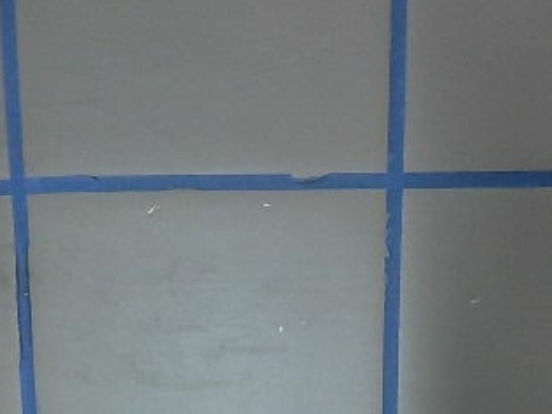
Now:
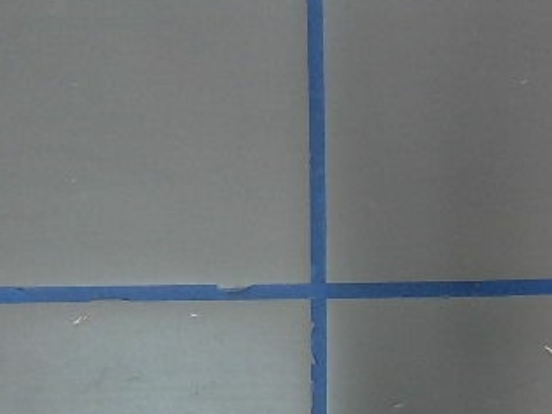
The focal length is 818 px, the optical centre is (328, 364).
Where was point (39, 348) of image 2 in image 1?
[113, 238]
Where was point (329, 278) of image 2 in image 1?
[406, 167]
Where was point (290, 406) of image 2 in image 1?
[363, 299]
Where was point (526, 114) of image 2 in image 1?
out of view
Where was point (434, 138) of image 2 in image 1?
[521, 16]
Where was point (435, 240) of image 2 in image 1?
[519, 126]
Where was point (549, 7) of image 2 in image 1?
out of view
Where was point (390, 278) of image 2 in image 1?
[469, 167]
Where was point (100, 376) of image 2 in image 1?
[173, 266]
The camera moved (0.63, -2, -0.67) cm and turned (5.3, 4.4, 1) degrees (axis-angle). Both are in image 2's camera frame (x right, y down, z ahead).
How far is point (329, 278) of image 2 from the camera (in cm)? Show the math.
Match in image 1: (406, 167)
Lens distortion: small
With the camera's turn undone = (406, 167) rotated by (-5.3, -4.4, -1) degrees = (339, 245)
Parallax in y = 245 − 278 = -33 px
Pixels from centre = 245 − 364 = -119 px
Depth = (focal length × move down − pixels from centre × move ahead) / parallax = (818 × (-2) − (-119) × (-0.67)) / (-33) = (-1636 − 79.73) / (-33) = -1715.73 / (-33) = 52.0 cm
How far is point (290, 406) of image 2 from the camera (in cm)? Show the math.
Match in image 1: (363, 299)
Lens distortion: small
With the camera's turn undone = (363, 299) rotated by (-5.3, -4.4, -1) degrees = (300, 375)
Parallax in y = 375 − 406 = -31 px
Pixels from centre = 375 − 364 = 11 px
Depth = (focal length × move down − pixels from centre × move ahead) / parallax = (818 × (-2) − 11 × (-0.67)) / (-31) = (-1636 − (-7.37)) / (-31) = -1628.63 / (-31) = 52.5 cm
